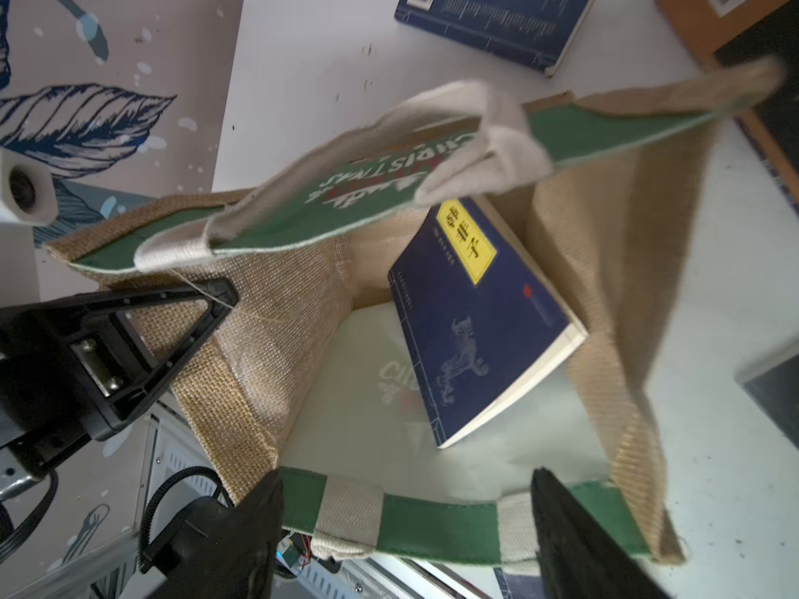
Lateral offset, tool tip to the navy book at <493, 329>? Measure in inches. Answer: right 2.2
How far ahead of your fingertips is the navy book at <493, 329>, counting only the way the gripper faces? Measure in inches. Just the number. Answer: 5.1
